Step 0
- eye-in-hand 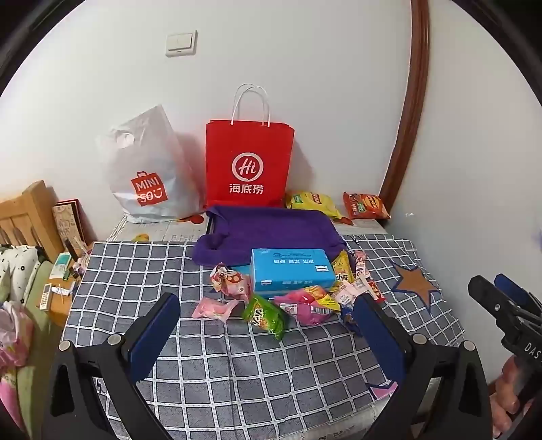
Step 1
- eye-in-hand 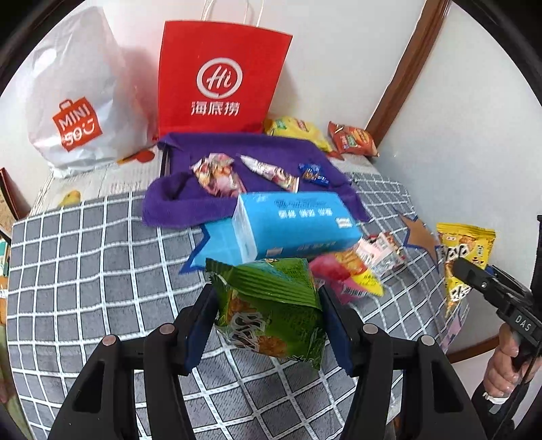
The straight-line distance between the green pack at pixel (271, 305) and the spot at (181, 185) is 0.273m.
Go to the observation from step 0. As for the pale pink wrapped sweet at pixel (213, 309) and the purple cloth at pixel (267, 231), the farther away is the purple cloth.
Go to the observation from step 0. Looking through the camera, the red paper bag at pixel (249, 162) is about 0.532m away.
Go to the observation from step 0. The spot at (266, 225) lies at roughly 0.583m from the camera.
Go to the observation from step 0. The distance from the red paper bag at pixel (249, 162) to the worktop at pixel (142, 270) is 0.378m.
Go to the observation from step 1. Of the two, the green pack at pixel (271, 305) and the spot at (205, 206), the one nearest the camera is the green pack at pixel (271, 305).
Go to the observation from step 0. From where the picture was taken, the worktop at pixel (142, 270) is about 0.390m away.
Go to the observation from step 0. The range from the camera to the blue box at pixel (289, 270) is 0.374m.
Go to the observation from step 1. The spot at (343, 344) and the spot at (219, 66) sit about 0.412m from each other.
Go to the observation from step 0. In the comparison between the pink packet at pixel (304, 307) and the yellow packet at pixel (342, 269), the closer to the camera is the pink packet.
